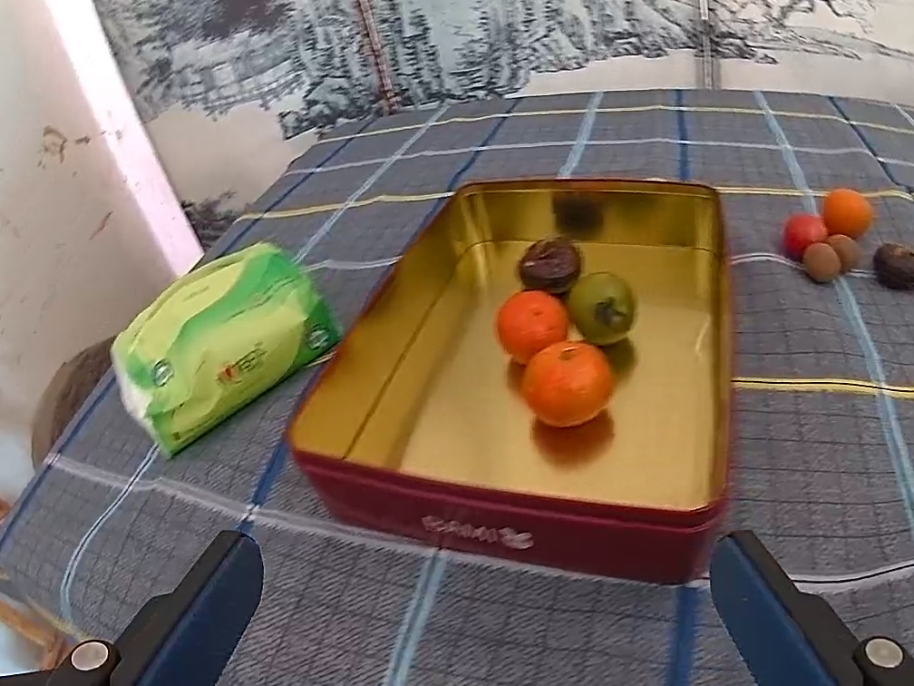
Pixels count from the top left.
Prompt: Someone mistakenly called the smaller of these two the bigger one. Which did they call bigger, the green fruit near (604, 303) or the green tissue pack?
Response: The green fruit.

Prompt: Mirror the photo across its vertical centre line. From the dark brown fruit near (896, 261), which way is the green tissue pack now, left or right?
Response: Right.

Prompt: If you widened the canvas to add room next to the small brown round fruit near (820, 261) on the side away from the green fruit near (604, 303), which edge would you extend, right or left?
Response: Right.

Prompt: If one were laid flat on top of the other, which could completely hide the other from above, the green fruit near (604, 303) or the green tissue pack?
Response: The green tissue pack.

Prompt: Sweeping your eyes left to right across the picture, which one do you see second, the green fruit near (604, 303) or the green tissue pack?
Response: The green fruit.

